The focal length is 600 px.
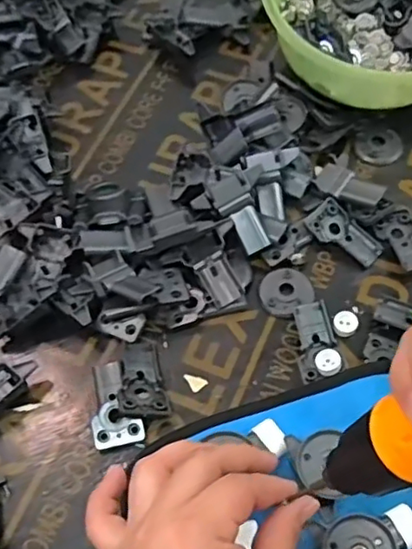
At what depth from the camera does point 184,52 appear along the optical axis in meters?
0.564

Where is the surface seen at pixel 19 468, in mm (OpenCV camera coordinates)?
(-121, 126, 382)

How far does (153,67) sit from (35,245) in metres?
0.213

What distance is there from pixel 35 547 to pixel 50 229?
22.8cm

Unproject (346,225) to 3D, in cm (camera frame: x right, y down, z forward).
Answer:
(10.9, -3.7, 46.7)

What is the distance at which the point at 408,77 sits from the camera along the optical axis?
1.626ft

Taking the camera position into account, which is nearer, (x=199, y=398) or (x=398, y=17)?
(x=199, y=398)

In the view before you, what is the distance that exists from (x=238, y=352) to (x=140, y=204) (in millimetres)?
138

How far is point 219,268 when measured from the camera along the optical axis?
0.441 meters

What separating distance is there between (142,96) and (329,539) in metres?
0.402

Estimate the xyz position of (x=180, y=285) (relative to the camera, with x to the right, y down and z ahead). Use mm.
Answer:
(-17, 9, 431)

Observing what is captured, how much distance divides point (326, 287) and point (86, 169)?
0.221 m

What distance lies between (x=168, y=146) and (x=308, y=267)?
16.4 centimetres

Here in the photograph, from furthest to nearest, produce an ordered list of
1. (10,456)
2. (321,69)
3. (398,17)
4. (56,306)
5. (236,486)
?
(398,17) > (321,69) > (56,306) > (10,456) > (236,486)

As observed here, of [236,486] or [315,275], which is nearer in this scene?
[236,486]

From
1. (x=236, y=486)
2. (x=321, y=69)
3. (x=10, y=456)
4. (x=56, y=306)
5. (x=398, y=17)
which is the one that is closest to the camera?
(x=236, y=486)

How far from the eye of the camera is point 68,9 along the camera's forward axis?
59.4 centimetres

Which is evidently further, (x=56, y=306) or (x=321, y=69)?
(x=321, y=69)

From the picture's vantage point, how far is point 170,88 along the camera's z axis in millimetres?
561

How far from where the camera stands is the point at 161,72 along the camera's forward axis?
573 mm

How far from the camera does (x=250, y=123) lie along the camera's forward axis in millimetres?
488

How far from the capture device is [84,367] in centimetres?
42.3

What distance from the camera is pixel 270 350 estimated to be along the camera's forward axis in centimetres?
42.1
